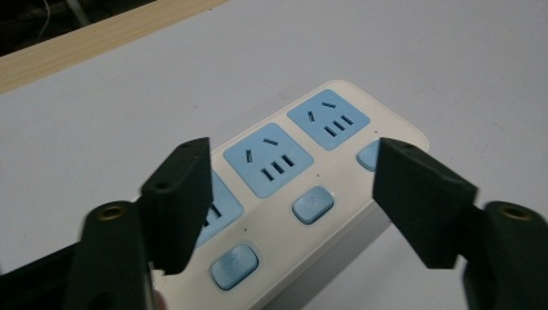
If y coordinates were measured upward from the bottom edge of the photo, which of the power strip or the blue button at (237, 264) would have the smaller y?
the blue button
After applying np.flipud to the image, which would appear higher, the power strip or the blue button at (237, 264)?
the blue button
